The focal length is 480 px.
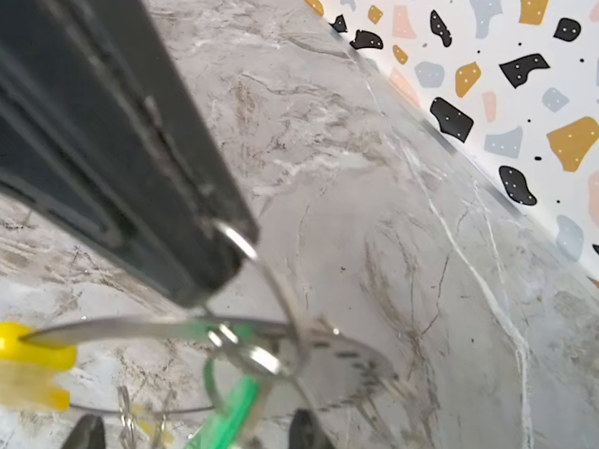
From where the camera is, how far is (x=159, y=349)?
0.36 metres

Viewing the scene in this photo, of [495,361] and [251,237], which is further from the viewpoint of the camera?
[495,361]

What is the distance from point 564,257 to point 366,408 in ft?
1.01

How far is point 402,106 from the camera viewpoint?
2.075 feet

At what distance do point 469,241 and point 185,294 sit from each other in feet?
1.64

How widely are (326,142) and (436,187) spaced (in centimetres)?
12.3

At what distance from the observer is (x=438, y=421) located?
0.41 metres

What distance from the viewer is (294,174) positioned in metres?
0.50

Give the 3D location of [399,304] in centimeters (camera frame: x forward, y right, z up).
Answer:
(45.6, 8.0, -6.1)

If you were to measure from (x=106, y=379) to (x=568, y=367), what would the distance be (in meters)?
0.39

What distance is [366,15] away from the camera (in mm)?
662

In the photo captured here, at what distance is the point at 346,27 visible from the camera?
0.69 m

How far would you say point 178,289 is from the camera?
0.06m

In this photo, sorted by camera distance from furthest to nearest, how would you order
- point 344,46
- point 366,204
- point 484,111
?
point 344,46, point 484,111, point 366,204

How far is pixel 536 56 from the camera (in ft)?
1.77

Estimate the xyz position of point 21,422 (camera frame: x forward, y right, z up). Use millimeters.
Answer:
(298, -180, -121)

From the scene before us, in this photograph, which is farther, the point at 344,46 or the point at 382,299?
the point at 344,46

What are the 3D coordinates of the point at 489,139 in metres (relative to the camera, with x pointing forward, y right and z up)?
(0.608, 0.210, 0.097)

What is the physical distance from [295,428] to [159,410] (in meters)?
0.27

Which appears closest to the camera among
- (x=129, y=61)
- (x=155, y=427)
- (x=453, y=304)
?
(x=129, y=61)

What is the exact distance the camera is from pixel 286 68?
1.936 ft

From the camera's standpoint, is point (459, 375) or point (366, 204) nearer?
point (459, 375)

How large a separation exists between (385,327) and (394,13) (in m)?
0.39
